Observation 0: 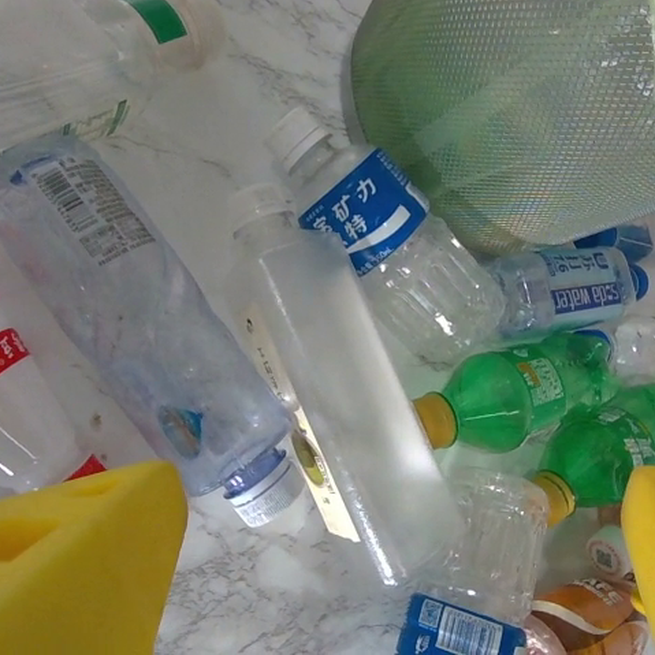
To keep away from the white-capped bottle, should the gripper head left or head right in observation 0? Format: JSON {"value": "right"}
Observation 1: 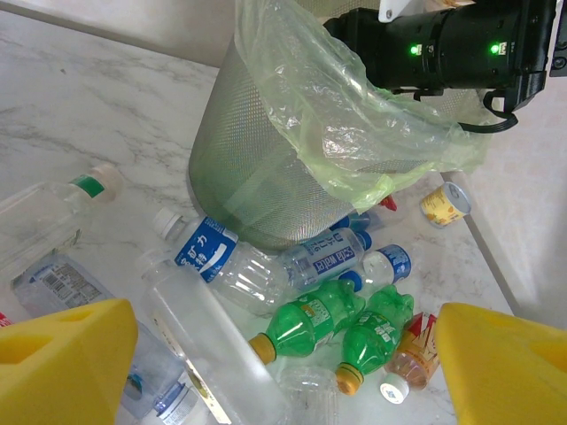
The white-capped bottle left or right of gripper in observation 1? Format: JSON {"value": "left"}
